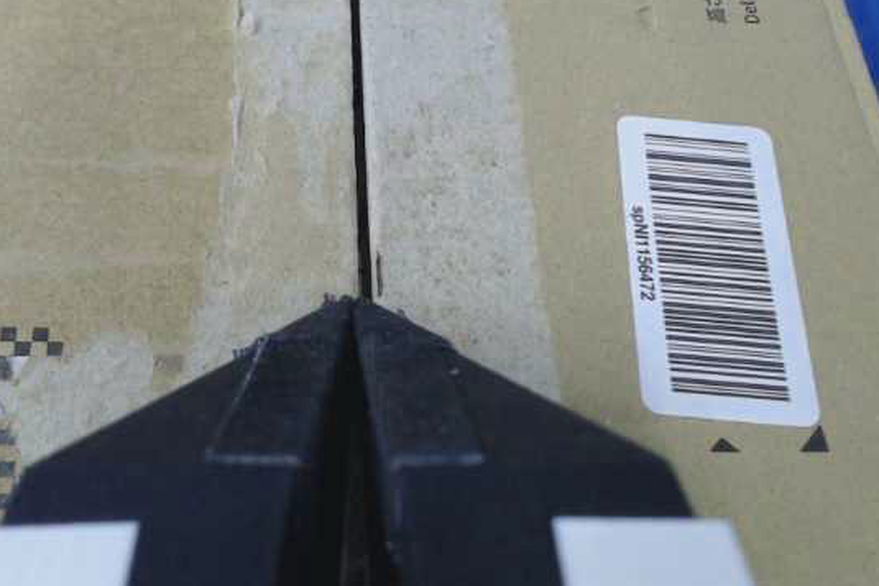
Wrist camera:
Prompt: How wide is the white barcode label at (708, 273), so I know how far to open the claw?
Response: approx. 29 mm

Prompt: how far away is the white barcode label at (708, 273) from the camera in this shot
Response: approx. 179 mm

